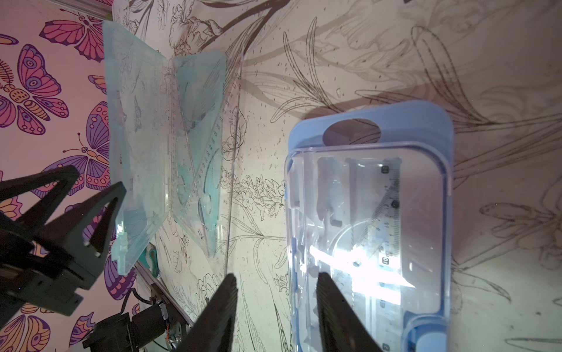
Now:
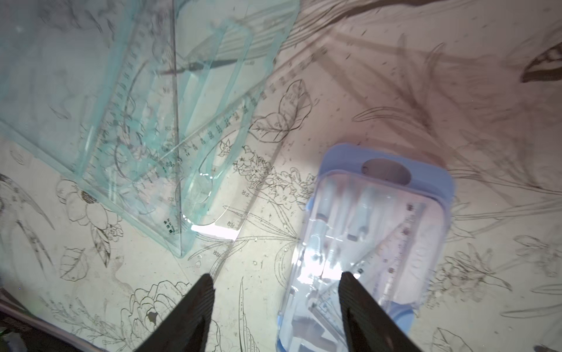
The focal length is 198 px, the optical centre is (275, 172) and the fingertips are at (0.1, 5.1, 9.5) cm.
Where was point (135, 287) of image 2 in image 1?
[197, 278]
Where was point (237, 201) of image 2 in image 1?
[223, 209]
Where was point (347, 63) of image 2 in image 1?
[257, 78]
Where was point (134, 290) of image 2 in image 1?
[198, 280]
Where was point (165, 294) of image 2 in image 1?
[209, 284]
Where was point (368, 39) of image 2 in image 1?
[264, 53]
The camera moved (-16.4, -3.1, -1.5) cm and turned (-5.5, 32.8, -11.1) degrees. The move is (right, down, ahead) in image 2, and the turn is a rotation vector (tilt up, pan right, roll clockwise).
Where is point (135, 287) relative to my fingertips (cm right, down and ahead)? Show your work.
Same point in image 1: (197, 278)
Lens distortion: small
Corrected for the turn = (197, 278) rotated by (5.5, -32.8, 11.1) degrees = (-23, 270)
Parallax in x = -23 - 135 = -158 px
Pixels from centre = -23 - 275 = -298 px
Depth = (focal length * move right - pixels from centre * move ahead) / parallax = (198 * (-16.4) - (-298) * (-1.5)) / (-158) = (-3247.2 - 447) / (-158) = -3694.2 / (-158) = 23.4 cm
Right of the camera ~ -16.7 cm
Down from the camera ~ 12.8 cm
From the fingertips = (right, down, depth) - fingertips = (-16.7, 12.8, 23.4) - (0.1, 5.1, 9.5) = (-16.8, 7.7, 13.9) cm
Between the fingers? no
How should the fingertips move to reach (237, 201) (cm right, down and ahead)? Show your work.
Same point in image 1: (223, 209)
Lens distortion: small
Corrected for the turn = (223, 209) rotated by (5.5, -32.8, 11.1) degrees = (53, 171)
Parallax in x = 53 - 237 = -184 px
Pixels from centre = 53 - 275 = -222 px
Depth = (focal length * move right - pixels from centre * move ahead) / parallax = (198 * (-16.4) - (-222) * (-1.5)) / (-184) = (-3247.2 - 333) / (-184) = -3580.2 / (-184) = 19.5 cm
Right of the camera ~ -3.8 cm
Down from the camera ~ 2.7 cm
From the fingertips = (right, down, depth) - fingertips = (-3.8, 2.7, 19.5) - (0.1, 5.1, 9.5) = (-3.9, -2.4, 10.0) cm
Between the fingers? no
